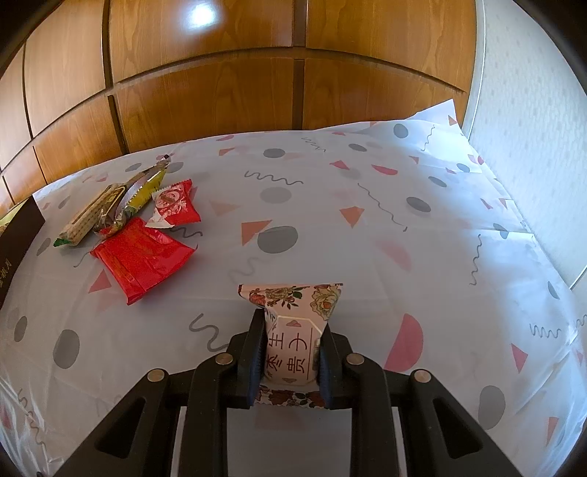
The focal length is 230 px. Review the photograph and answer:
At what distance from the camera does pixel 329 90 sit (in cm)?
32.0

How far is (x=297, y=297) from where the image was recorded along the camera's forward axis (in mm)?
100

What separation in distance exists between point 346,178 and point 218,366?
23.3cm

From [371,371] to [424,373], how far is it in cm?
2.0

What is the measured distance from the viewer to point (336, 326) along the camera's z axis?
12.0 cm

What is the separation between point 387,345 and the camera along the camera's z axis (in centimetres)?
11.1

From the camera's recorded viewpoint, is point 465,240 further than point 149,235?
Yes

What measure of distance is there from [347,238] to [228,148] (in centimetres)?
23.8

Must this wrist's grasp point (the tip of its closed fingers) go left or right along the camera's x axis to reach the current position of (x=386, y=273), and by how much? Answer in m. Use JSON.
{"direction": "right", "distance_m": 0.067}

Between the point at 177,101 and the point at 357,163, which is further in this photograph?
the point at 177,101

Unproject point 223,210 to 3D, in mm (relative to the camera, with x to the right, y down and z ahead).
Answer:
(-59, -41, 194)

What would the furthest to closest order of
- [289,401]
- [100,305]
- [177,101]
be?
1. [177,101]
2. [100,305]
3. [289,401]

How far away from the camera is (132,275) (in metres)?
0.12

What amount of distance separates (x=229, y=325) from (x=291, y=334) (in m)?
0.05

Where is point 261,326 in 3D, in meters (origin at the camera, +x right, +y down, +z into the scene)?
(-0.012, 0.031, 0.094)

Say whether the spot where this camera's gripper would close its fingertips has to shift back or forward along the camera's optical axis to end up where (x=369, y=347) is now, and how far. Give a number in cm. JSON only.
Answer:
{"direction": "back", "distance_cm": 1.9}

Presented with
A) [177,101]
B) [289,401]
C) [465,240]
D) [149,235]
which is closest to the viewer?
[289,401]

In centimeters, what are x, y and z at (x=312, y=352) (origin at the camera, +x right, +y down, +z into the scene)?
(1.0, 3.9, 8.4)

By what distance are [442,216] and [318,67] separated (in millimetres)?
321

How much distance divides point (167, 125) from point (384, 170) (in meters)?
0.40

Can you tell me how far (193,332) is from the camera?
114mm

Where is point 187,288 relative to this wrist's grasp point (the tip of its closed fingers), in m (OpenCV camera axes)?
(-0.067, -0.015, 0.006)

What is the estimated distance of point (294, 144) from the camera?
31.0 centimetres

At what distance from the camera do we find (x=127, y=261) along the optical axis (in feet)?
0.43

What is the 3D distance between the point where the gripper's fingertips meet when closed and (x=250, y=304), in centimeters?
2.5

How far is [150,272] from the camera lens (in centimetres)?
12.7

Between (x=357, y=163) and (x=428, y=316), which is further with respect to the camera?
(x=357, y=163)
